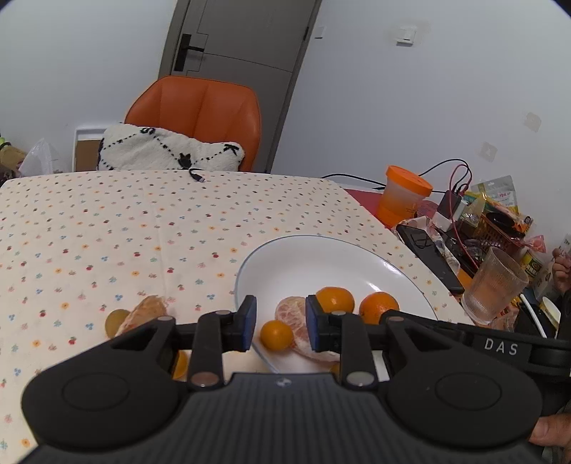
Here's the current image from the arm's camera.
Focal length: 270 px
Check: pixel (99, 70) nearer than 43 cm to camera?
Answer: No.
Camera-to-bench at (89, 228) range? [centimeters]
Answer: 25.4 cm.
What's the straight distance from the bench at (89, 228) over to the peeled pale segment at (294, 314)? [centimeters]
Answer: 25.4 cm.
